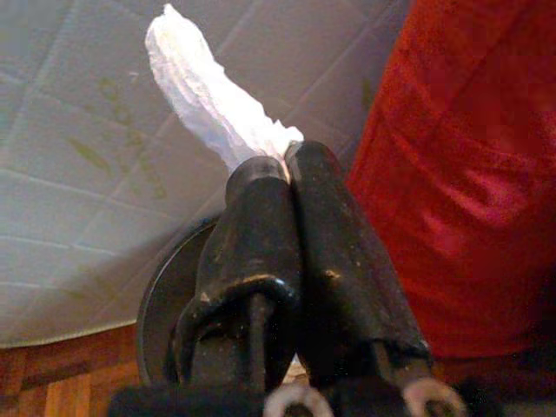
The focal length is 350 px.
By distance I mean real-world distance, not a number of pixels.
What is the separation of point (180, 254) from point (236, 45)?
0.263 meters

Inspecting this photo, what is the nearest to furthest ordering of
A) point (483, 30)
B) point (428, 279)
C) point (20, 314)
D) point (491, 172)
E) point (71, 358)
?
1. point (483, 30)
2. point (491, 172)
3. point (428, 279)
4. point (20, 314)
5. point (71, 358)

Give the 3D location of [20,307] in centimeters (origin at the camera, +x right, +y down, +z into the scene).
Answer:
(-38.7, 15.0, 52.5)

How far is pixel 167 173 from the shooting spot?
1.291ft

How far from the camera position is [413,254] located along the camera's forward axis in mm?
392

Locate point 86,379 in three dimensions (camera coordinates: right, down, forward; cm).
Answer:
(-35.3, 31.8, 64.6)

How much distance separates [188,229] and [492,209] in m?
0.360

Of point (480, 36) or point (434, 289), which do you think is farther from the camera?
point (434, 289)

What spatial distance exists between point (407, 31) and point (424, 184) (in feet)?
0.419

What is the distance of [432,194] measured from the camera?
31.6cm

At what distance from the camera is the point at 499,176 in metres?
0.284

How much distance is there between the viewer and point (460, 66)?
0.223 meters

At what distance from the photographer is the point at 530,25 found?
0.615 ft

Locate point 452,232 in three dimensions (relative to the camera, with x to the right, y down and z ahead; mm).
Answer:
(178, 25, 352)

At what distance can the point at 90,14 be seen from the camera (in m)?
0.256

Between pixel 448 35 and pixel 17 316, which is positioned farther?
pixel 17 316

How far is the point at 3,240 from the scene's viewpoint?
0.407 metres

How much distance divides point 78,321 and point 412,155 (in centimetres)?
61.5

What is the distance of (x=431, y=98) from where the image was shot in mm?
251

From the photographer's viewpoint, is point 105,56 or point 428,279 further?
point 428,279

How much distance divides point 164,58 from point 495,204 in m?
0.320

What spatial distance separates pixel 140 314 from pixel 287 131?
0.365 meters

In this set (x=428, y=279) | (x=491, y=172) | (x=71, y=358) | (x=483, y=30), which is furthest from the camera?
(x=71, y=358)
